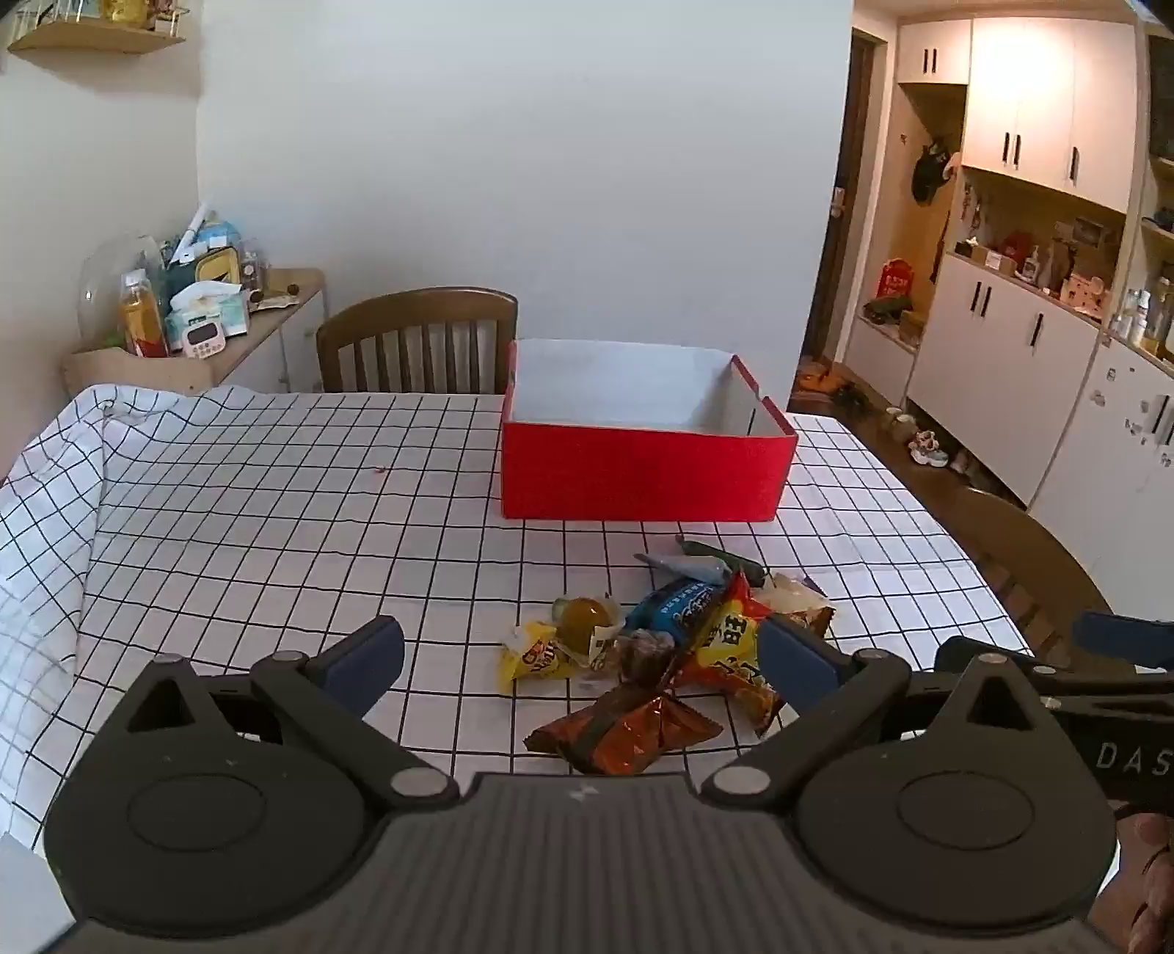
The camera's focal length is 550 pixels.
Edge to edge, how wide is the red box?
10.6 in
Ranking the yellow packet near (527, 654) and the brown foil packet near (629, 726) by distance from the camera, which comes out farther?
The yellow packet
